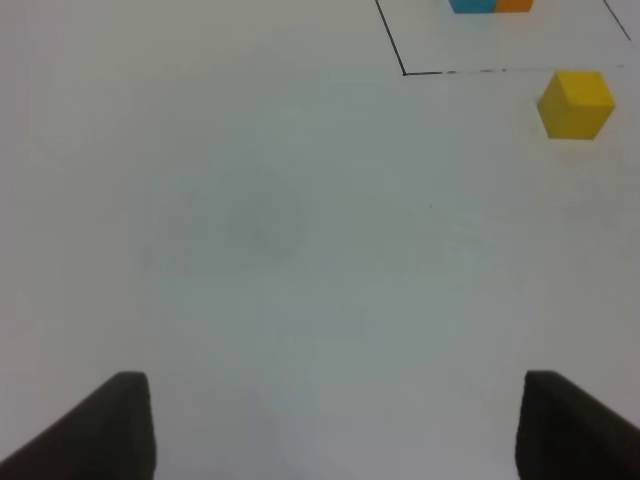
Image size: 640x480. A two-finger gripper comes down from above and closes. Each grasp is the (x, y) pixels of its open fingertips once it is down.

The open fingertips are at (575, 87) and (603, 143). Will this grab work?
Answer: Yes

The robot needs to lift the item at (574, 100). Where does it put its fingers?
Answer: [[537, 122], [610, 126]]

